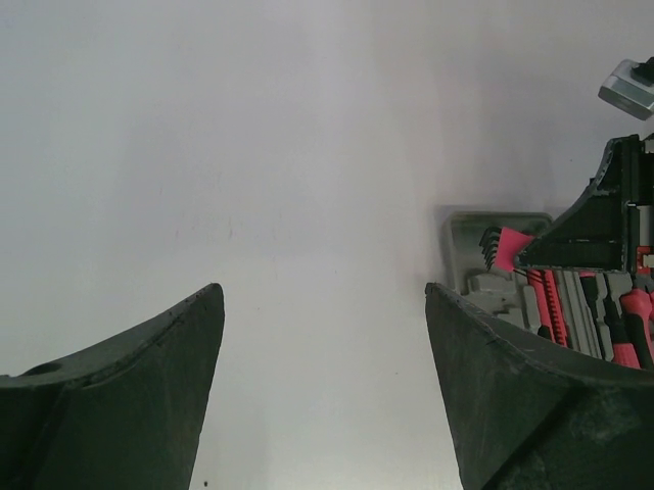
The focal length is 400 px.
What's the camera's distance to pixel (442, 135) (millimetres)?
Measured from the camera, pixel (442, 135) is 441 millimetres away.
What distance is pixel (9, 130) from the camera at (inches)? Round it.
Pixel (9, 130) has a depth from the camera of 14 inches.
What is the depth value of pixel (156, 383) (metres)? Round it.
The distance between the lens and pixel (156, 383) is 0.09 metres.
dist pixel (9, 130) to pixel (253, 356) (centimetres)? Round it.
Pixel (253, 356) lies at a distance from pixel (9, 130) of about 31 centimetres.
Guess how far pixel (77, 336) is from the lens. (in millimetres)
From the viewpoint of this photo, pixel (77, 336) is 327 millimetres away.
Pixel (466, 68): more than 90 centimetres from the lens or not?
no
